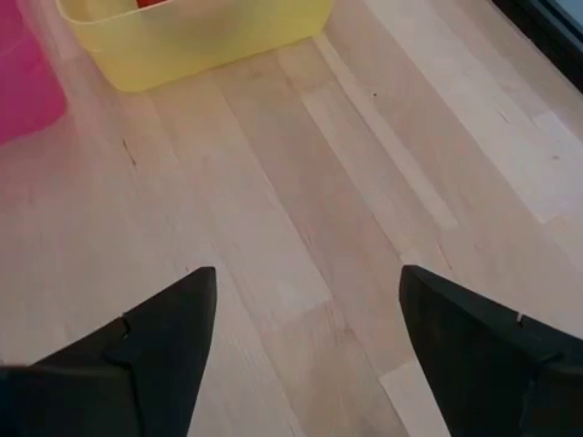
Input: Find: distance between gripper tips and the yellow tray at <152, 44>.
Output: 20 centimetres.
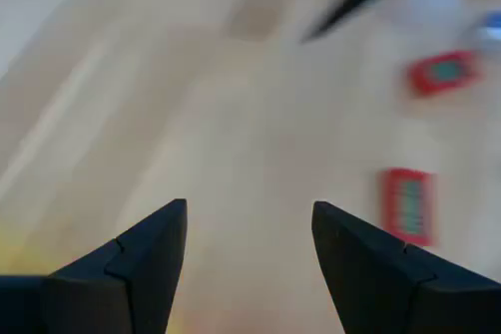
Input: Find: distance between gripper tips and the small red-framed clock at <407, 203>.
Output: 22 centimetres.
